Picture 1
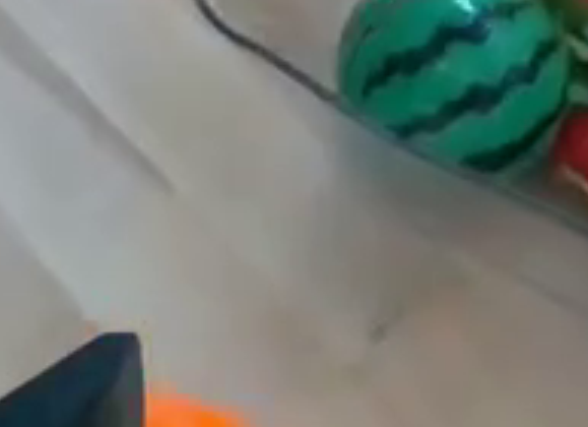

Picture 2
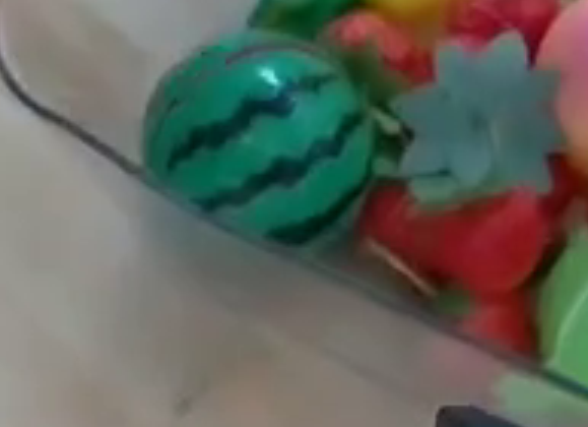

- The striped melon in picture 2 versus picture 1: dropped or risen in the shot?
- dropped
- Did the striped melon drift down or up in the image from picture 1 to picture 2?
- down
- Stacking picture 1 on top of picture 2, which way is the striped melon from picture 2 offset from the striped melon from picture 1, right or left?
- left
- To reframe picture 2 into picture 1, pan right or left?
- left
